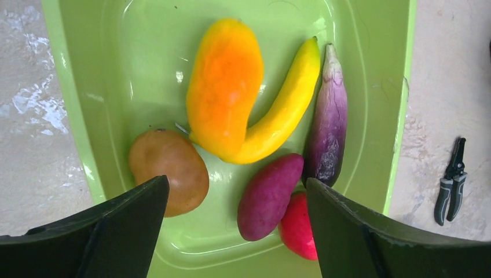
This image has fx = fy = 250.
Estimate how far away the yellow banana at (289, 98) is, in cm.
26.1
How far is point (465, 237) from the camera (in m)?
0.538
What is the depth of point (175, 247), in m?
0.300
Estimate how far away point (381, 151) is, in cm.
27.7
